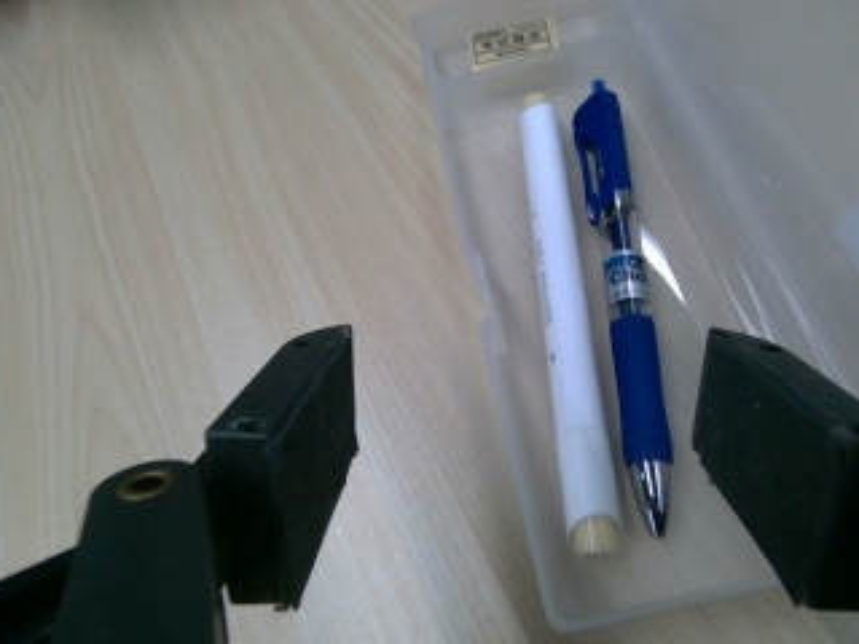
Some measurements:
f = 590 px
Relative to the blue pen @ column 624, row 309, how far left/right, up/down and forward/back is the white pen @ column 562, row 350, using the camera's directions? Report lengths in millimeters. 17mm to the left, then 11mm down, then 2mm back.
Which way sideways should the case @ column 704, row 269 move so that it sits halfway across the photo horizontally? Left.
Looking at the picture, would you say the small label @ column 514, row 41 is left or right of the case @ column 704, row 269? Left.
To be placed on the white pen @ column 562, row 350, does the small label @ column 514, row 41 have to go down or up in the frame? Down.
